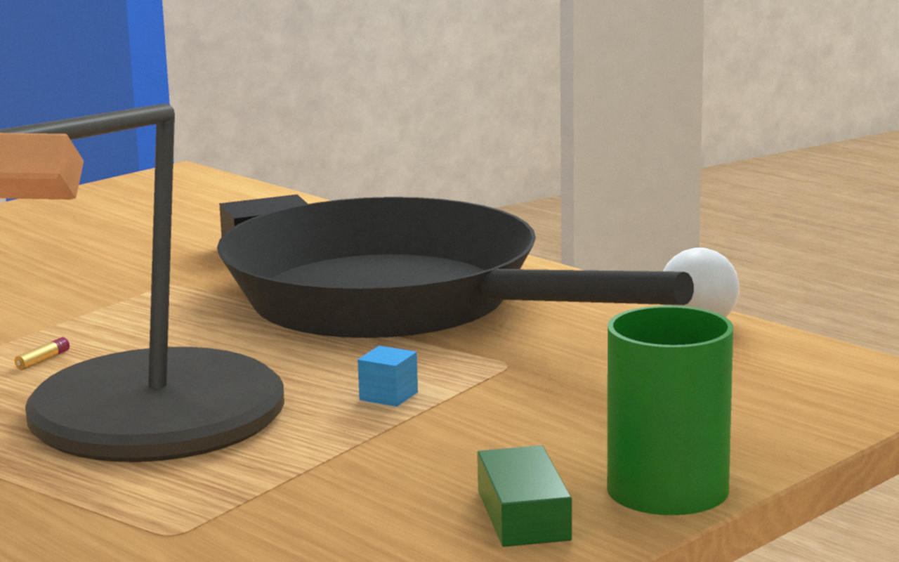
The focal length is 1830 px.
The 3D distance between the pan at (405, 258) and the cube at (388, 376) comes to 0.3 m.
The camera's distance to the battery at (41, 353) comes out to 1.3 m.
